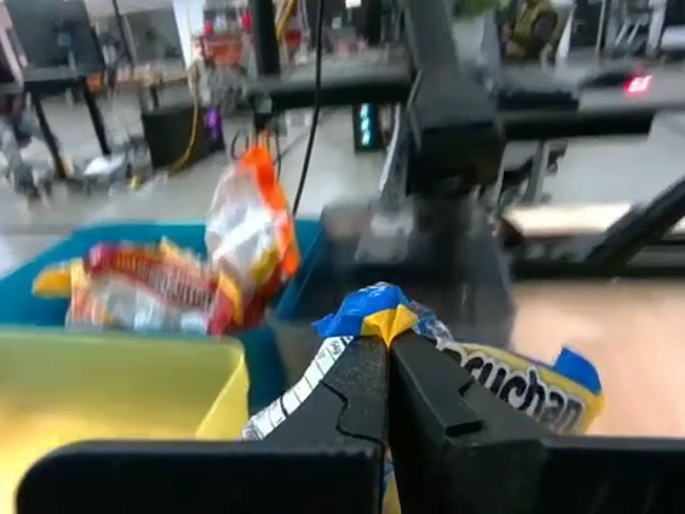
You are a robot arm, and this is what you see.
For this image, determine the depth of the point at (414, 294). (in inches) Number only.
15.7
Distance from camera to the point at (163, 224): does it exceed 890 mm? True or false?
False
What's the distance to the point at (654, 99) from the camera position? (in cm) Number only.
79.2
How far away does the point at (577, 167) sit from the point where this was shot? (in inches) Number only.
125.4
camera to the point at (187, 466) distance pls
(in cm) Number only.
3.6
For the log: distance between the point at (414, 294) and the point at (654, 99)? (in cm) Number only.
68.4
